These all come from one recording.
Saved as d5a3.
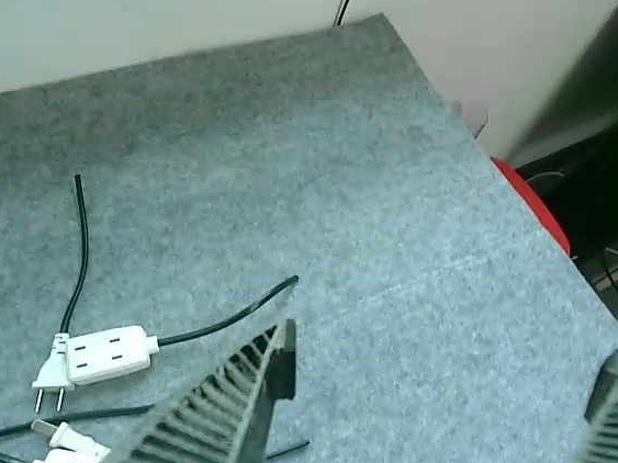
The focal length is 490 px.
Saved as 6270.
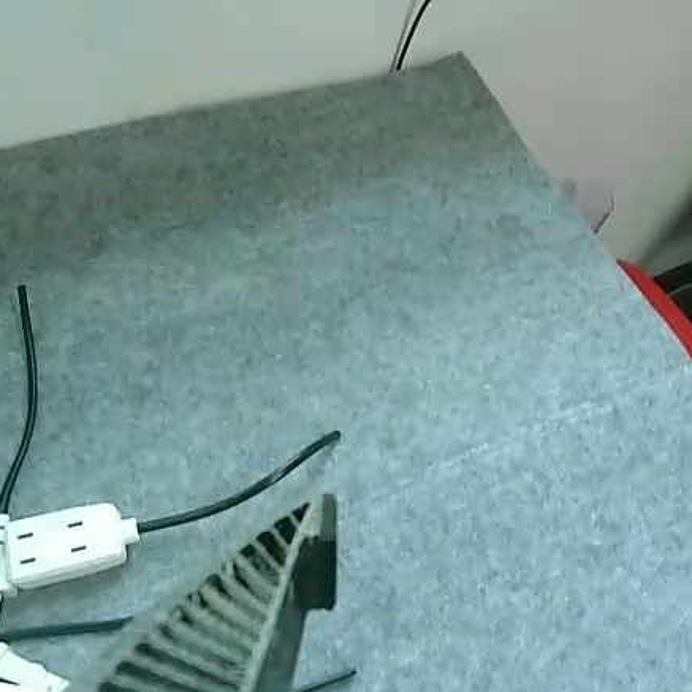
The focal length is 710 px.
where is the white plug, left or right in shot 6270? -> Left.
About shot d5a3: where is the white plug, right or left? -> Left.
